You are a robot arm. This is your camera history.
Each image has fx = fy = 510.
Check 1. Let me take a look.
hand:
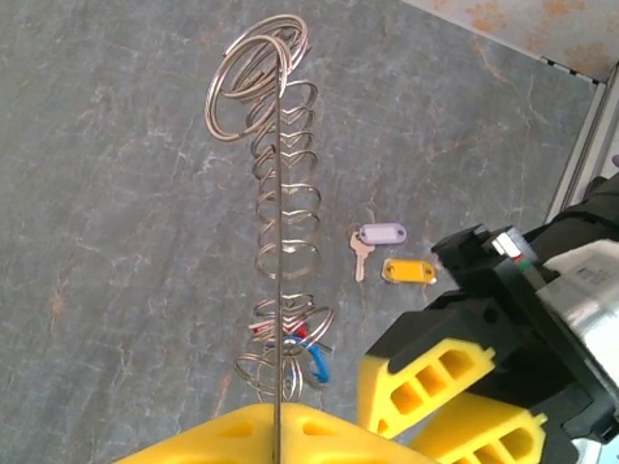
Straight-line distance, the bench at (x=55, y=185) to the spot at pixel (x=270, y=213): 8.7 inches.
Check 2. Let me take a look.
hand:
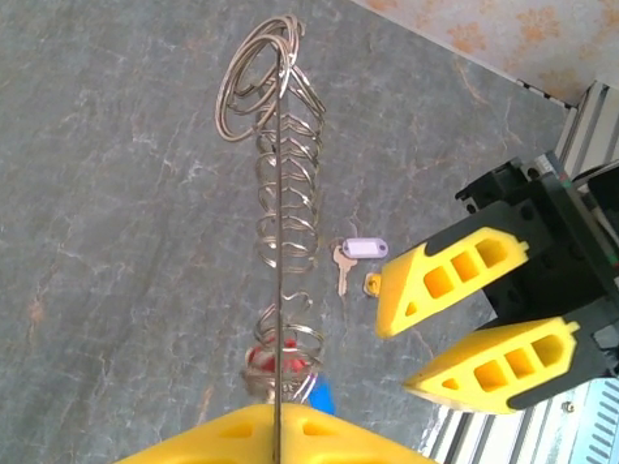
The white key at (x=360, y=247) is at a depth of 20.6 inches.
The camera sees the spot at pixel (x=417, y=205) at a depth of 22.3 inches.
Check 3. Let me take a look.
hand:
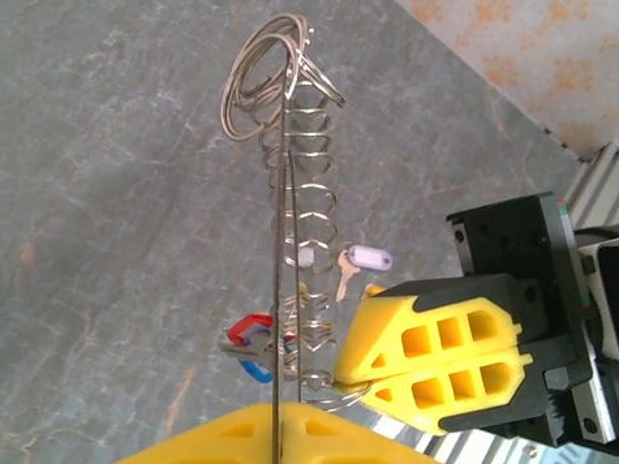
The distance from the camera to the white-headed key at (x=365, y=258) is 20.3 inches.
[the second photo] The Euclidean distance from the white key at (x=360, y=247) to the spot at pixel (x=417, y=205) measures 3.5 inches.
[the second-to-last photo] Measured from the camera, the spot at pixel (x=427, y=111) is 25.1 inches away.
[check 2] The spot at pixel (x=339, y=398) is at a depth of 17.8 inches.
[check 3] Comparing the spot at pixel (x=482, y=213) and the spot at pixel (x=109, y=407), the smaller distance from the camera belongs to the spot at pixel (x=482, y=213).
